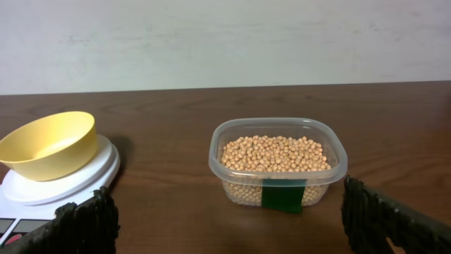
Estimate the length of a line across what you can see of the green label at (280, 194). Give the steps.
Real size ≈ 4.5 cm
Edge pixels: (262, 194), (302, 196)
Apparent size = sqrt((302 - 262)^2 + (196 - 194)^2) = 40 px
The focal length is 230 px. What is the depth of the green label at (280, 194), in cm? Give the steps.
Depth = focal length * real size / apparent size = 230 * 4.5 / 40 = 25.9 cm
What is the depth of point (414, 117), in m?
0.444
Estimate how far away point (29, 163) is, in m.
0.267
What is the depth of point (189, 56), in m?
0.580
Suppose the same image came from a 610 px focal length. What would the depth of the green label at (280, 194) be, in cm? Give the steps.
Depth = focal length * real size / apparent size = 610 * 4.5 / 40 = 68.6 cm
